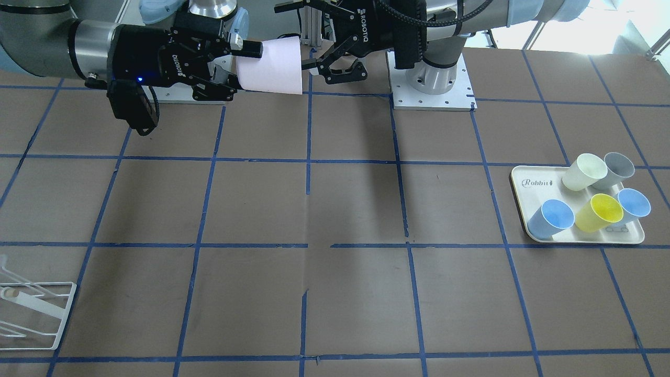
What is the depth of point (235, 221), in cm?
87.5
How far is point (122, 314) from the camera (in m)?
0.762
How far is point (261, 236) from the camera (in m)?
0.861
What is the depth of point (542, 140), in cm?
104.3
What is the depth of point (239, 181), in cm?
93.2
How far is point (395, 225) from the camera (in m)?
0.891
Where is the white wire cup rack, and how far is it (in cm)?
(32, 315), 74.4 cm
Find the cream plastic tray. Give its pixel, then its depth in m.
(534, 186), 0.961 m
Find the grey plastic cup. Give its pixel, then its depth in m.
(619, 168), 0.937 m
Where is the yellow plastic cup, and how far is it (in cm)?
(603, 210), 88.2 cm
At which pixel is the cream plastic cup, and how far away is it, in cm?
(587, 168), 93.9 cm
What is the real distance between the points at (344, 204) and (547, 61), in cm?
88.1
